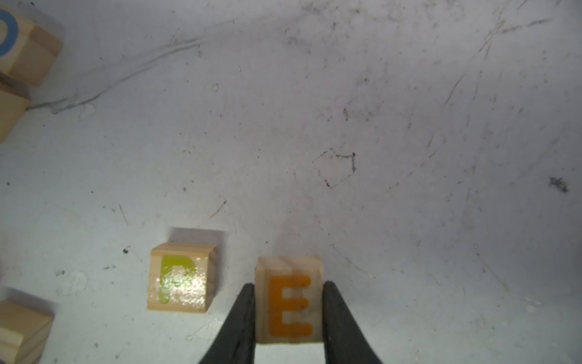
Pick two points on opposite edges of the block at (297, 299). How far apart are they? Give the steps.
Real size: about 2.7 cm
Edge pixels: (255, 299), (322, 299)
Size in the image = 322 - 255 = 67 px
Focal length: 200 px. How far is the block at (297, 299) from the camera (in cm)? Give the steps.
Depth = focal length * real size / size in the image = 200 * 2.7 / 67 = 8.1 cm
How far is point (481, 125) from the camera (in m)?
0.126
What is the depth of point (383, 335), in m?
0.119
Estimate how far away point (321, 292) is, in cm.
8.4
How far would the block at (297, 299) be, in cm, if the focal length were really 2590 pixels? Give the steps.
Depth = focal length * real size / size in the image = 2590 * 2.7 / 67 = 104.4 cm
